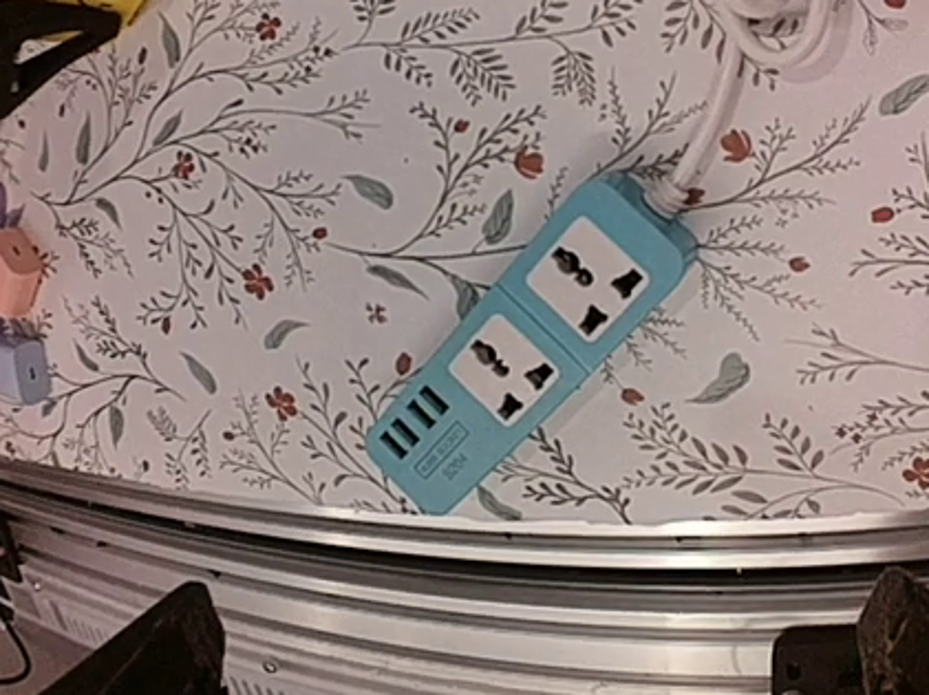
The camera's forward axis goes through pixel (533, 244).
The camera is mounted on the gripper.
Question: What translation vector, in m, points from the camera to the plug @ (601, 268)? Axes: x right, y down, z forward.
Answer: (0.024, 0.009, 0.262)

